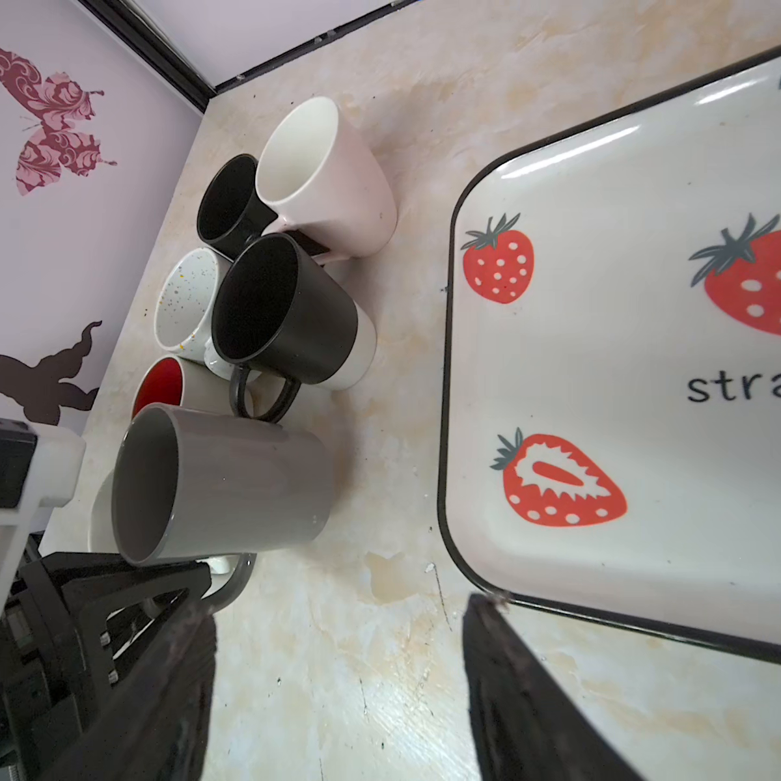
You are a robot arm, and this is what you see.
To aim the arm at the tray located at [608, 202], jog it 16.8cm right and 5.4cm up.
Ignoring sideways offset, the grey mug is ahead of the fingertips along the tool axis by 12.0cm.
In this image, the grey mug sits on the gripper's left.
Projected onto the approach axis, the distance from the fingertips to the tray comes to 21.5cm.
